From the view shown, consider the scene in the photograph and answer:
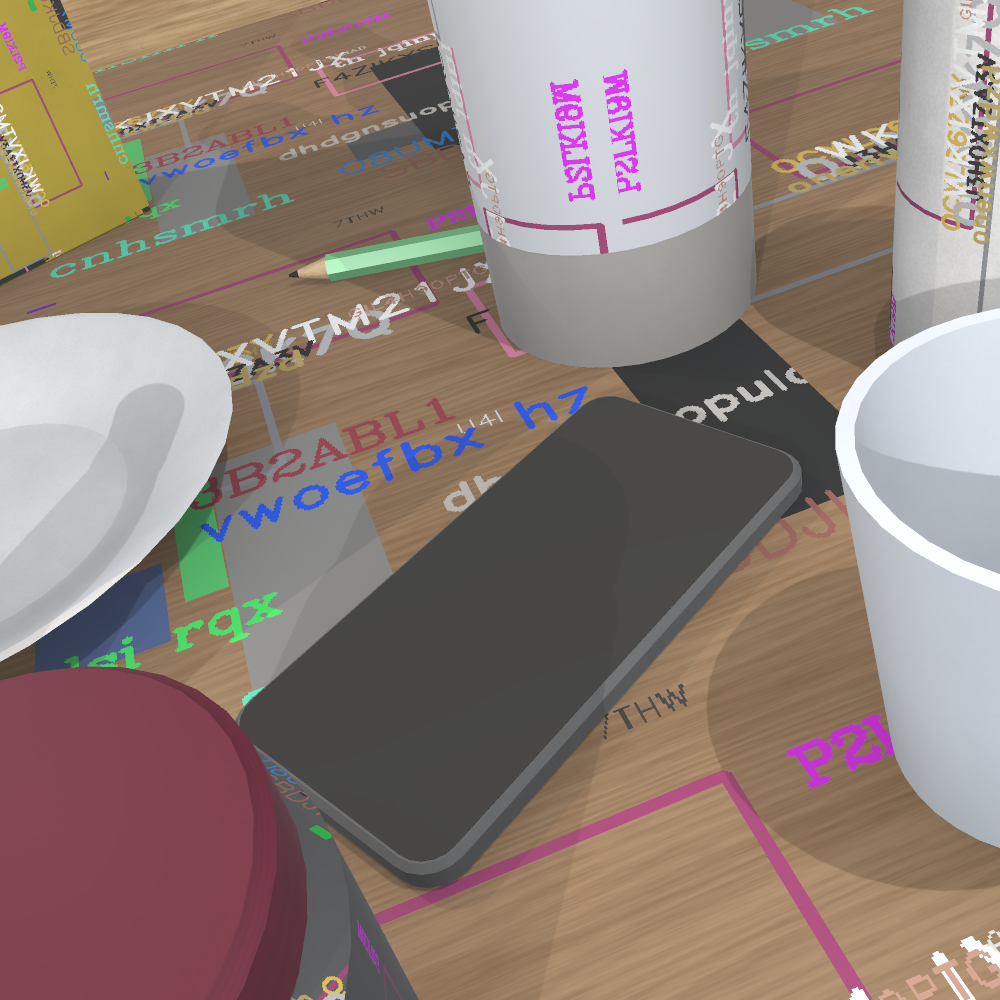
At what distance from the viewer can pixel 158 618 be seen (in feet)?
0.978

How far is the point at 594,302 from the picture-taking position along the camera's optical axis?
331 millimetres

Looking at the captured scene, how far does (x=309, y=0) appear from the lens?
2.443 ft

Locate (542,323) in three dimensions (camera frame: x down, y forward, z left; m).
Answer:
(-0.055, 0.345, -0.013)

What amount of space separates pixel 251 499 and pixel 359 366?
0.226 feet

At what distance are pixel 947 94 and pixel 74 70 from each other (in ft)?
1.201

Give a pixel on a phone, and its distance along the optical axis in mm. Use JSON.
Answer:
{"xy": [515, 632], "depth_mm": 258}

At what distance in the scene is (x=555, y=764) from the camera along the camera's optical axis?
234mm

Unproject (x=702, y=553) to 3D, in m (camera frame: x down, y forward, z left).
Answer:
(0.013, 0.265, -0.049)

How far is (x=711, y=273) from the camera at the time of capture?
1.091 feet

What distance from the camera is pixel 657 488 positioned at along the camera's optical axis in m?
0.286

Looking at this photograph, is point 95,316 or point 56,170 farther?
point 56,170

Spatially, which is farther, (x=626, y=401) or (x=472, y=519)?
(x=626, y=401)

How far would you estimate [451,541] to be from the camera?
0.286 metres

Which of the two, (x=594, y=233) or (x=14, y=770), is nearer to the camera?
(x=14, y=770)

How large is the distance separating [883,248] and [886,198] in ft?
0.114

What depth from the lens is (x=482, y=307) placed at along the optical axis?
1.274 feet

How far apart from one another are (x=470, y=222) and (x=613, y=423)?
0.163 meters
